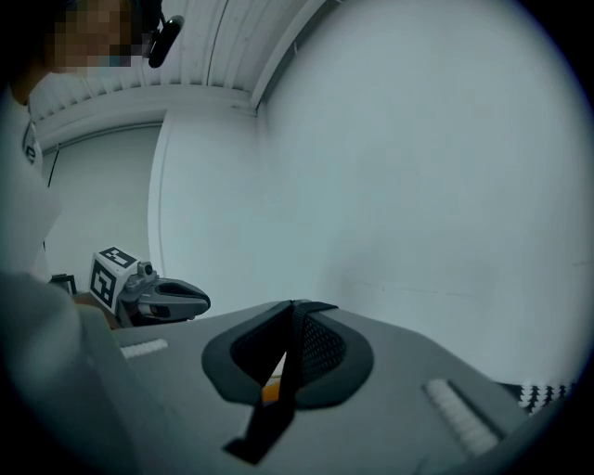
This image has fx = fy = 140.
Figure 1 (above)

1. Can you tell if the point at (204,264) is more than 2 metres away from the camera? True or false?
False.
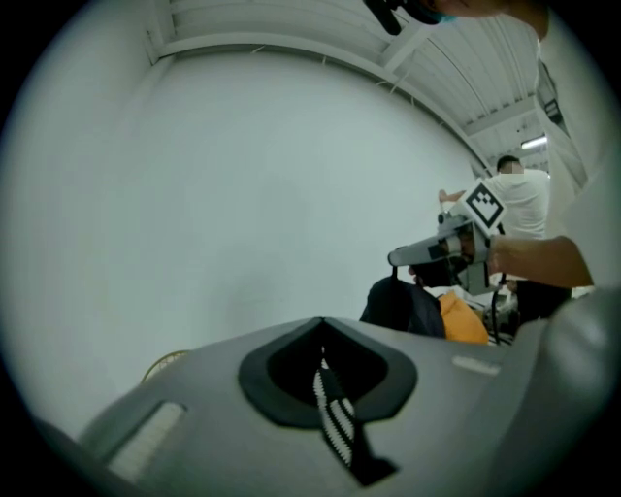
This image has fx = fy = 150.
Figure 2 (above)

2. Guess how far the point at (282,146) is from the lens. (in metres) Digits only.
0.680
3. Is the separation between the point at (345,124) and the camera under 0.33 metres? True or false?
False.
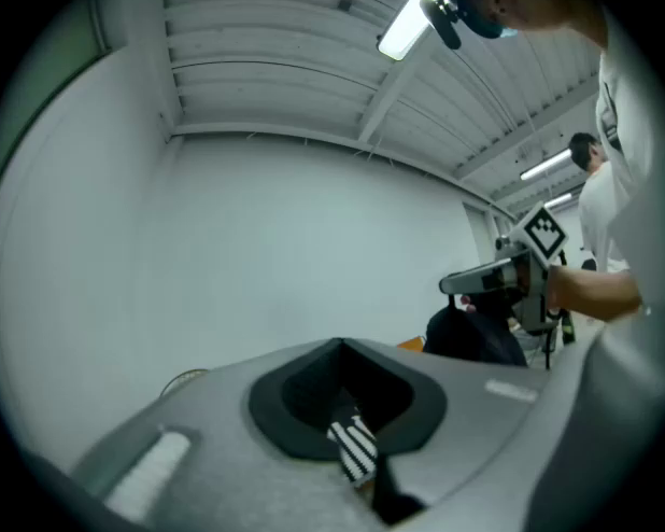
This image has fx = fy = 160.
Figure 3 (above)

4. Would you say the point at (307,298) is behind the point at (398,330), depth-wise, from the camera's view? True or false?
False.
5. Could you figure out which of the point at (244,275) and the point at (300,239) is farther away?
point at (300,239)
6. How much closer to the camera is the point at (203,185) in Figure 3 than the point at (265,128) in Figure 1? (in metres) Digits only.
0.196
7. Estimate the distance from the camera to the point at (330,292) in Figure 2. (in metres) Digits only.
0.709
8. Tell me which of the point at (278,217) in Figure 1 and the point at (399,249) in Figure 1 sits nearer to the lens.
point at (399,249) in Figure 1
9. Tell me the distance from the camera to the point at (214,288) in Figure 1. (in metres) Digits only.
1.142
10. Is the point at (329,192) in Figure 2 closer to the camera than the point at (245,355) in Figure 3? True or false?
True.
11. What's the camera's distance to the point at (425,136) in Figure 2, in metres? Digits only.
1.201
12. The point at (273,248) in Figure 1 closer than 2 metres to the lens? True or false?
True.
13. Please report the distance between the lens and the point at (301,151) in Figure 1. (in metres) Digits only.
0.891
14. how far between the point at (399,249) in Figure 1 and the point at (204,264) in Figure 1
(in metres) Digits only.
1.408
